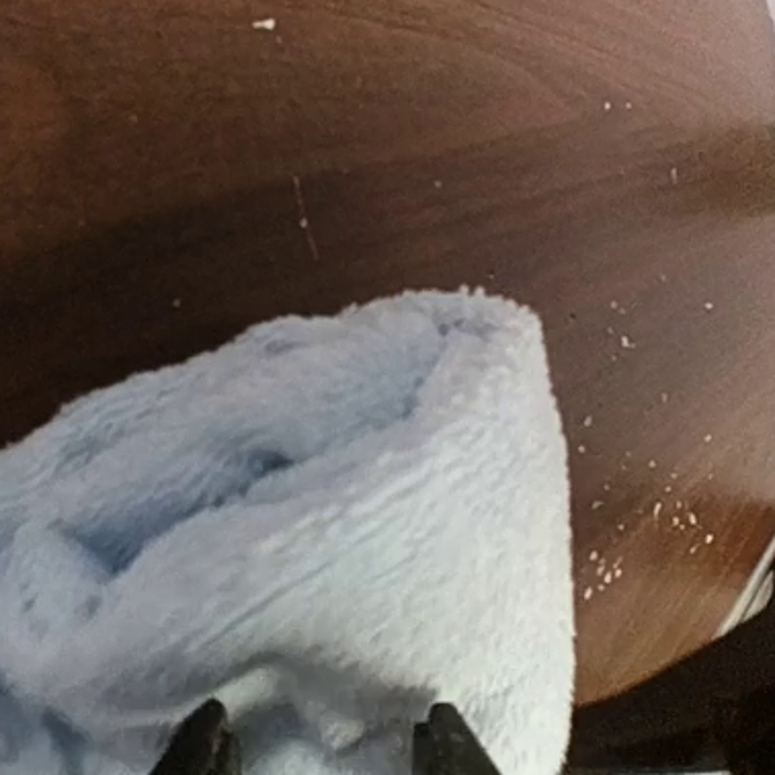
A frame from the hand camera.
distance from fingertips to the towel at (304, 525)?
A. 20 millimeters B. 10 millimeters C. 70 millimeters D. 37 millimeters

D

